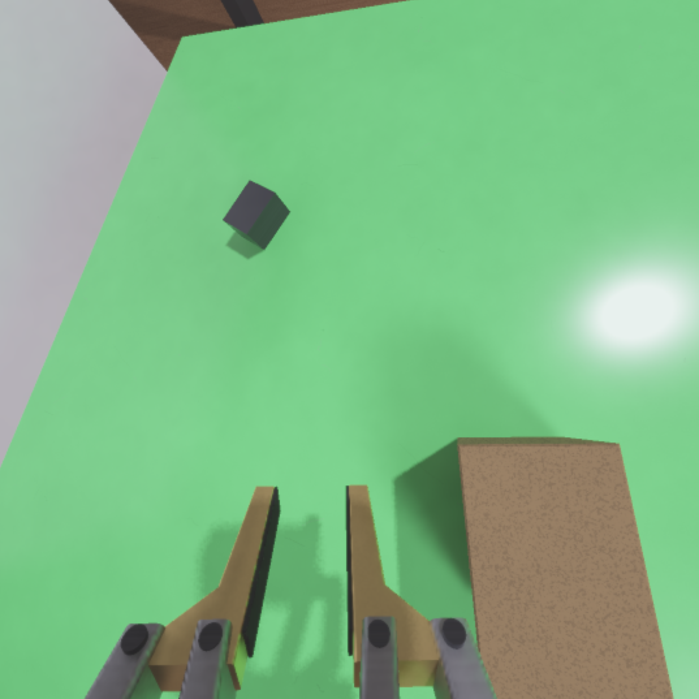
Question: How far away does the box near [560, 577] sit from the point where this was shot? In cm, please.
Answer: It's roughly 11.0 cm from the lens.

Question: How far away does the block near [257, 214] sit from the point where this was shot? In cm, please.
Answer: It's roughly 24.8 cm from the lens.

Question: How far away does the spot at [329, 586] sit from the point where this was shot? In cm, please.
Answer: It's roughly 20.1 cm from the lens.

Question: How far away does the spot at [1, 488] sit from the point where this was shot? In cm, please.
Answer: It's roughly 30.6 cm from the lens.

